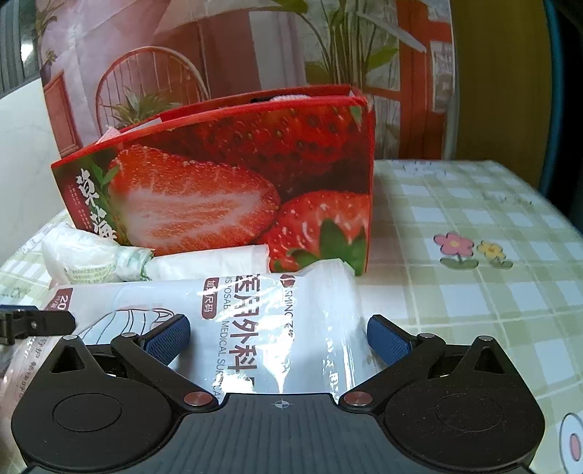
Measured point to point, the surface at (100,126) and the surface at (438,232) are 0.87 m apart.
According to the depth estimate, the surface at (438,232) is 0.25 m from the camera.
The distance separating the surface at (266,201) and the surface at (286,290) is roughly 0.07 m.
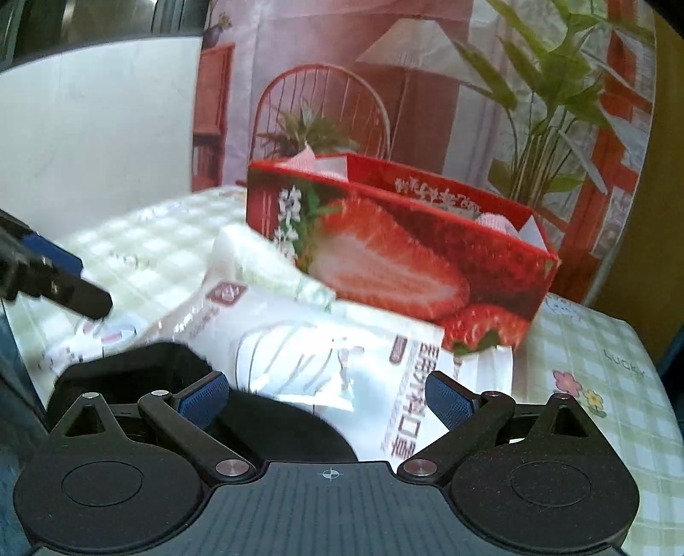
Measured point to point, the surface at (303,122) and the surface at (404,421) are 0.72 m apart.
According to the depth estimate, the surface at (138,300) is 0.28 m from the camera.
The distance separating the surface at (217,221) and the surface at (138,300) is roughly 0.25 m.
